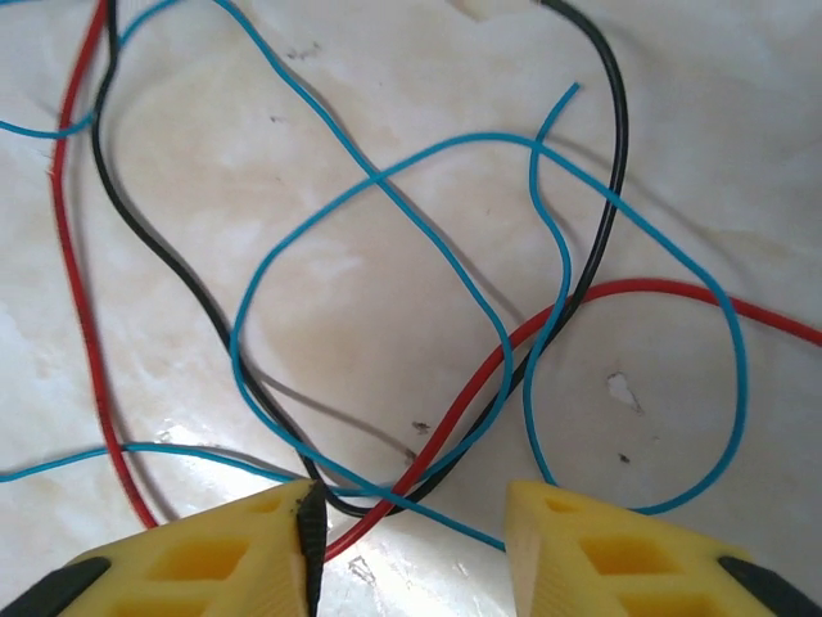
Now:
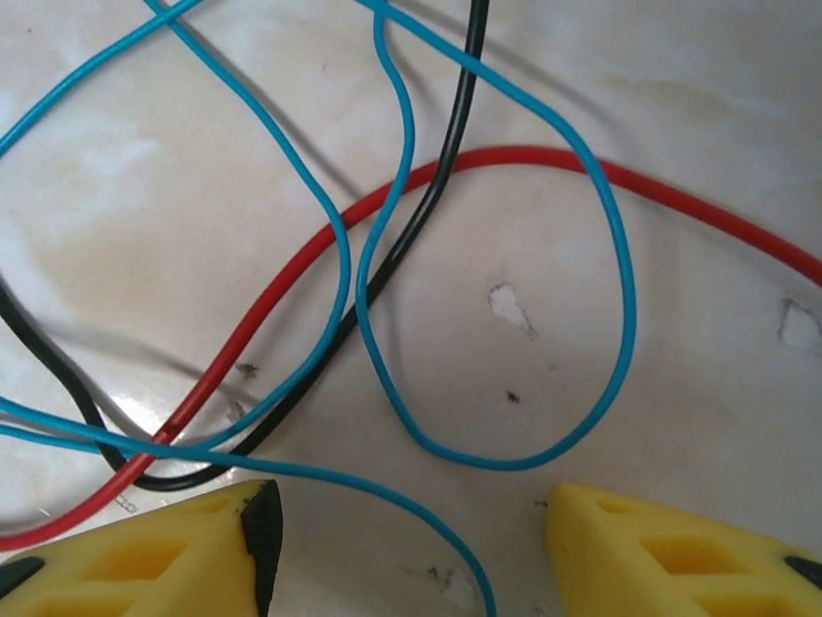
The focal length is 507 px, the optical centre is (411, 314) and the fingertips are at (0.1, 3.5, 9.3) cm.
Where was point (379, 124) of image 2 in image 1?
[528, 254]
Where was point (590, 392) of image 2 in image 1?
[686, 458]
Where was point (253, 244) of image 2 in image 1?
[430, 337]
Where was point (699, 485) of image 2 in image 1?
[776, 539]
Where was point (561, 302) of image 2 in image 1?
[663, 388]
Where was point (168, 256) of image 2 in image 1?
[365, 341]
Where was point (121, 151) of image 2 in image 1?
[335, 264]
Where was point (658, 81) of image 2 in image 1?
[742, 231]
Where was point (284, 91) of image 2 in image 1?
[457, 229]
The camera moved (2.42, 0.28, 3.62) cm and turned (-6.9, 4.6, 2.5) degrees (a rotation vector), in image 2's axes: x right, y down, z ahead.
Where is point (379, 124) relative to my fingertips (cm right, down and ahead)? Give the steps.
In image 1: (528, 254)
Lens distortion: small
Without the rotation = (528, 254) rotated by (6.9, -4.6, -2.5) degrees = (484, 188)
Parallax in x = 484 − 379 = 105 px
Pixels from centre = 484 − 411 = 73 px
Depth = (focal length × move right − pixels from centre × move ahead) / parallax = (507 × 2.42 − 73 × 3.62) / 105 = (1226.94 − 264.26) / 105 = 962.68 / 105 = 9.2 cm
Right of the camera = (x − centre x) × depth / focal length = (379 − 411) × 9.2 / 507 = -0.6 cm
Down from the camera = (y − centre y) × depth / focal length = (124 − 314) × 9.2 / 507 = -3.4 cm
From the fingertips = (right, down, depth) − fingertips = (-0.6, -3.4, 9.2) − (0.1, 3.5, 9.3) = (-0.7, -6.9, -0.1) cm
Would the fingertips close on that exact spot? no
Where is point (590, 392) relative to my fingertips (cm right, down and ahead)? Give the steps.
In image 1: (686, 458)
Lens distortion: small
Without the rotation = (686, 458) rotated by (6.9, -4.6, -2.5) degrees = (634, 379)
Parallax in x = 634 − 590 = 44 px
Pixels from centre = 634 − 411 = 223 px
Depth = (focal length × move right − pixels from centre × move ahead) / parallax = (507 × 2.42 − 223 × 3.62) / 44 = (1226.94 − 807.26) / 44 = 419.68 / 44 = 9.5 cm
Right of the camera = (x − centre x) × depth / focal length = (590 − 411) × 9.5 / 507 = 3.4 cm
Down from the camera = (y − centre y) × depth / focal length = (392 − 314) × 9.5 / 507 = 1.5 cm
From the fingertips = (right, down, depth) − fingertips = (3.4, 1.5, 9.5) − (0.1, 3.5, 9.3) = (3.3, -2.0, 0.2) cm
Would the fingertips close on that exact spot? maybe
